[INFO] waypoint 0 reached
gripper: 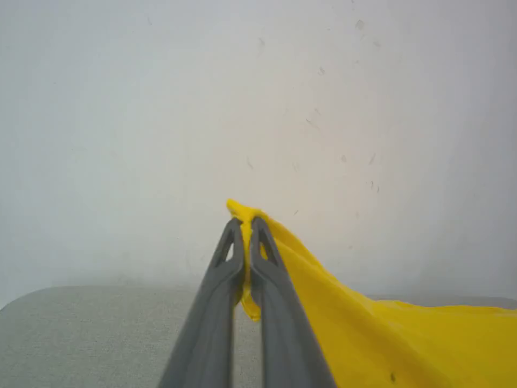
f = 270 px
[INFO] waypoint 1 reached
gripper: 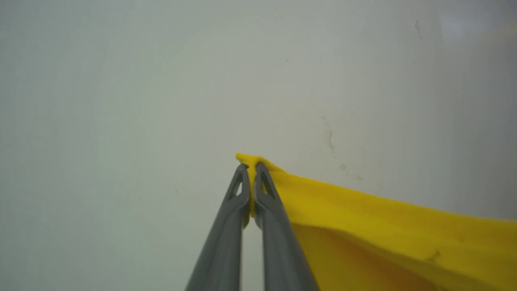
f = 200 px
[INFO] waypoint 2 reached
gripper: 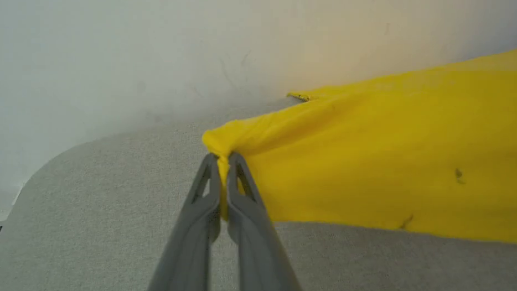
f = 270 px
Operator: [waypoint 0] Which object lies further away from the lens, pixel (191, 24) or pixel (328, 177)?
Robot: pixel (328, 177)
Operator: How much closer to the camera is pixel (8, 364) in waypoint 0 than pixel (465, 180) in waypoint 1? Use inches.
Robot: 6.9 inches
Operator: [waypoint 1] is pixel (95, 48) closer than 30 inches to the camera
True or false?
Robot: true
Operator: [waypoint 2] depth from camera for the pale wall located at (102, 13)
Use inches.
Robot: 14.0 inches
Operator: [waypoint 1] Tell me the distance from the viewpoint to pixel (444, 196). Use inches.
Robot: 19.0 inches
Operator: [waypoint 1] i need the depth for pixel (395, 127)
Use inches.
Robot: 19.7 inches
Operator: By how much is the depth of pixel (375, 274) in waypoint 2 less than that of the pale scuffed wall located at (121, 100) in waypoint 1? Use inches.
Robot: 9.3 inches
